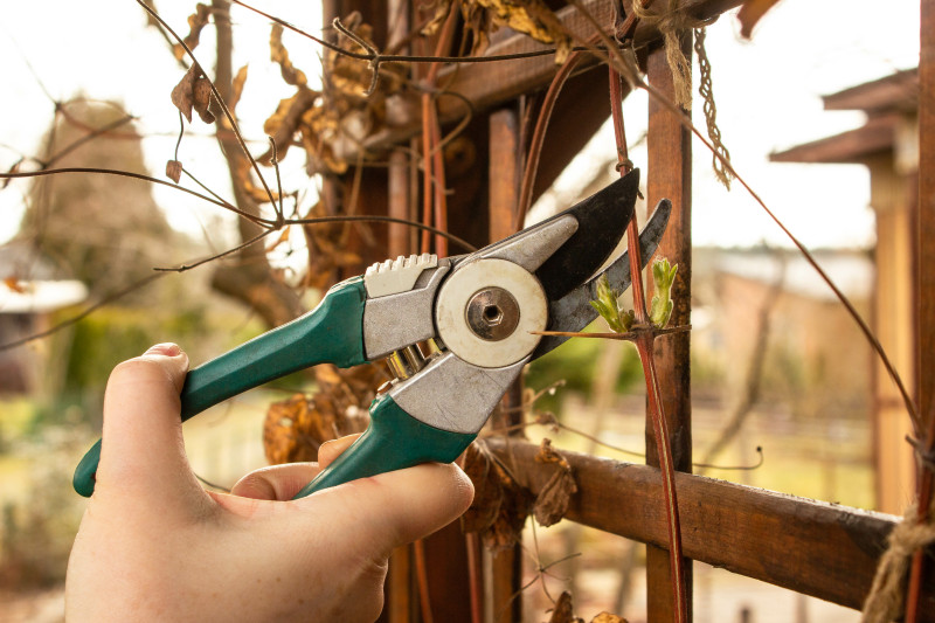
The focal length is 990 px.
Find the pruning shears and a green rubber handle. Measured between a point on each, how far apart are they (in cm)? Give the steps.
Pruning shears: at (443, 320), depth ≈ 31.5 cm
Green rubber handle: at (269, 359), depth ≈ 30.8 cm
Difference in the image plane ≈ 5.5 cm
Depth difference = 31.5 − 30.8 = 0.7 cm
Total distance = √(difference in the image plane² + depth difference²) = √(5.5² + 0.7²) = 5.5 cm
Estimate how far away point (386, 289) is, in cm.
31.7
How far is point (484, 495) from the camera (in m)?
0.387
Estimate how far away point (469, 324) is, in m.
0.315
